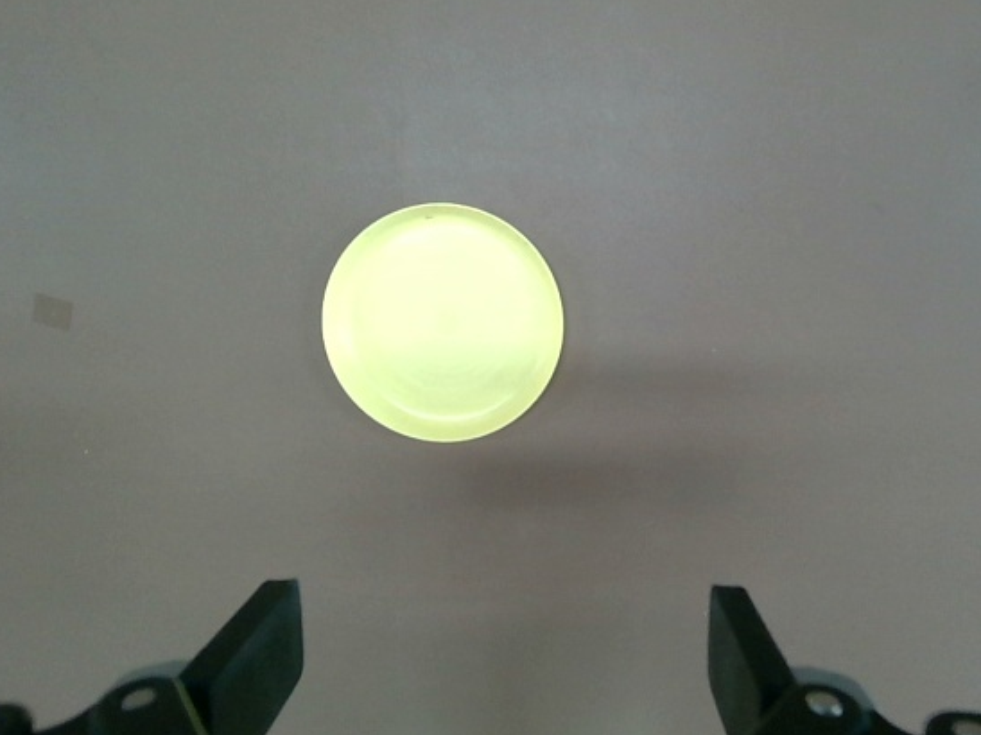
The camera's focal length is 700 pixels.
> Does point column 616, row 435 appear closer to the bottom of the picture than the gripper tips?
No.
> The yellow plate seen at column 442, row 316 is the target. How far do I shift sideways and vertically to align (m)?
0.08 metres left and 0.04 metres up.
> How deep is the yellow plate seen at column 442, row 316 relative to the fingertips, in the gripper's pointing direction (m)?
0.40 metres.
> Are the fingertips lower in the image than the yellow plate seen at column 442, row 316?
Yes.
